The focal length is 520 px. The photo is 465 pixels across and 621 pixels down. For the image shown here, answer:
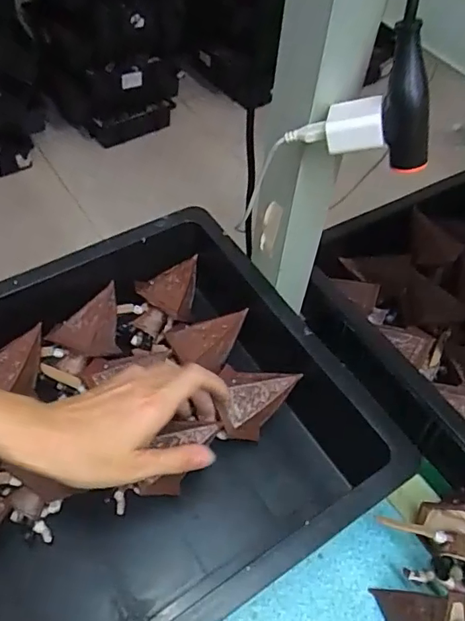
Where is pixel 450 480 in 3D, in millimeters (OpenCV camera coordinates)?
(204, 159, 477)

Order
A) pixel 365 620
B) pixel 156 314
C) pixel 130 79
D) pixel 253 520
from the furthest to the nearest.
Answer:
pixel 130 79 → pixel 156 314 → pixel 253 520 → pixel 365 620

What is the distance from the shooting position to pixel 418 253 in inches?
22.17

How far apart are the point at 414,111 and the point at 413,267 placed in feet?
0.966

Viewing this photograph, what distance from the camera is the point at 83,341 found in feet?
1.487

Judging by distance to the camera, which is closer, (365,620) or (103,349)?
(365,620)

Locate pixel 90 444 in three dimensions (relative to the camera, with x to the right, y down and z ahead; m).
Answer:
(-0.091, 0.086, 0.332)

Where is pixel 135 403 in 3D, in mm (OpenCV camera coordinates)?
(-67, 64, 356)

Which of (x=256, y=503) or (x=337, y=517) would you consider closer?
(x=337, y=517)

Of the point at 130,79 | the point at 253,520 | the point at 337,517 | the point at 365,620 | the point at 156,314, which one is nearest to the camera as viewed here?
the point at 337,517

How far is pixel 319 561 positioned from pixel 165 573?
0.123 meters

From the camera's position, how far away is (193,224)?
492 millimetres

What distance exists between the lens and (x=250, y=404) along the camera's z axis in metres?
0.430

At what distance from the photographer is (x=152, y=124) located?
5.780ft

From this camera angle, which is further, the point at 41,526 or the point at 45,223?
the point at 45,223

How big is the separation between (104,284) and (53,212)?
1.251m

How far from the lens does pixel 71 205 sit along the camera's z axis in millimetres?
1619

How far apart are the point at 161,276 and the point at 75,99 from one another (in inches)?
55.57

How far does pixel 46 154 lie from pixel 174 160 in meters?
0.425

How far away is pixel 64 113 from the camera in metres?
1.715

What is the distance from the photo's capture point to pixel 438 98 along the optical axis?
755mm

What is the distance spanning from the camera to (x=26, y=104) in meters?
1.534

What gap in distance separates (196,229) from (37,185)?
51.25 inches
